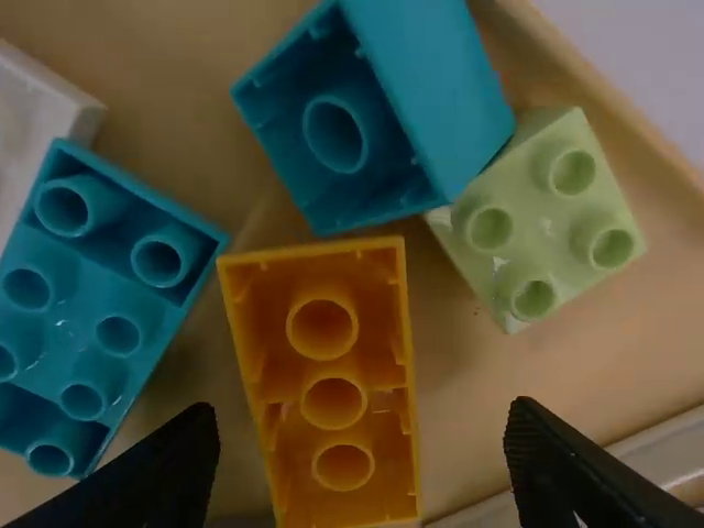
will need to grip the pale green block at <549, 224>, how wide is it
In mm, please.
~31mm
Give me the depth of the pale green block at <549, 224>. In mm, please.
~75mm
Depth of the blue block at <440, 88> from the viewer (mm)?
~64mm
